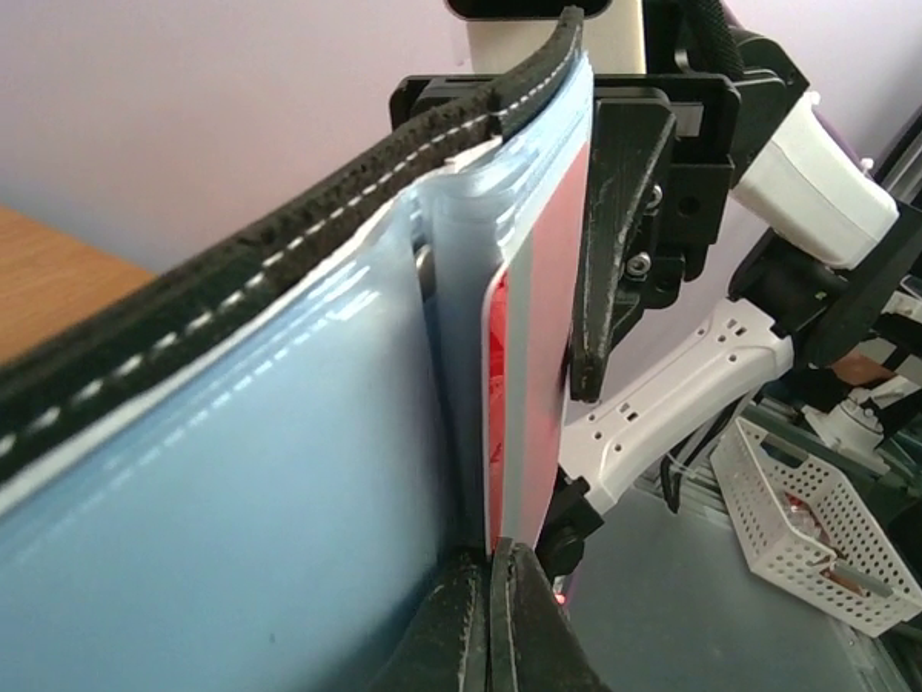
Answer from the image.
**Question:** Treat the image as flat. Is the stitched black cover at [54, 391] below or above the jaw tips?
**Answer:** above

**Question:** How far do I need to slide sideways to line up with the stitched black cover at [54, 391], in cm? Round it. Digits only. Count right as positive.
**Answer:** -3

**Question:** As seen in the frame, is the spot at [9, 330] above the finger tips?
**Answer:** yes

